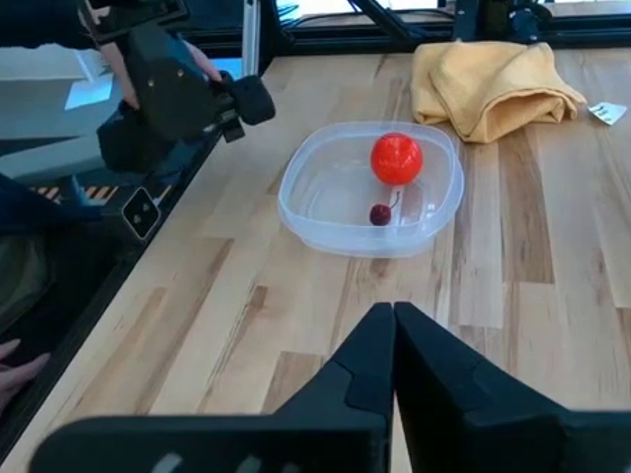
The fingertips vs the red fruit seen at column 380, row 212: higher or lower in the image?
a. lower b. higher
a
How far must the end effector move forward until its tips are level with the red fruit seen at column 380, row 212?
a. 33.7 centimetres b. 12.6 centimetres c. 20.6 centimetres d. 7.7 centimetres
a
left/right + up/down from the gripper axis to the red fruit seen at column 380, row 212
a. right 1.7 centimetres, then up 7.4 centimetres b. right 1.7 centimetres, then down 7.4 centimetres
b
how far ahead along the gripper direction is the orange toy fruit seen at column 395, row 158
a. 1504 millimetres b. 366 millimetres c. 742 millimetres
b
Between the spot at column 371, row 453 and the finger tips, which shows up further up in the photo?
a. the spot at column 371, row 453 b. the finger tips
b
